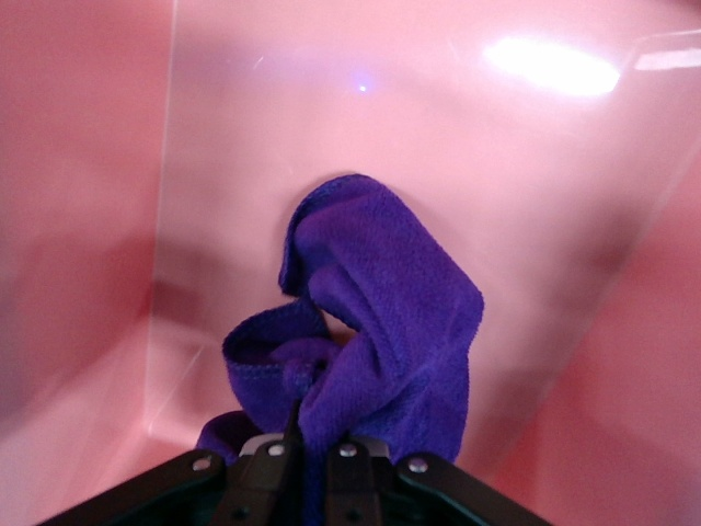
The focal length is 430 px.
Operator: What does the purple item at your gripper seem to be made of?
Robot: Soft, fuzzy fabric
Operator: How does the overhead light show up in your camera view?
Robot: As a bright white glare
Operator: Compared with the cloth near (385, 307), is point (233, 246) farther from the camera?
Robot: Yes
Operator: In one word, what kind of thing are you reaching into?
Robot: Bin
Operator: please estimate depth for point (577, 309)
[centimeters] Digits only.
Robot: 20.6
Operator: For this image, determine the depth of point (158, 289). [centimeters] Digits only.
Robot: 20.8
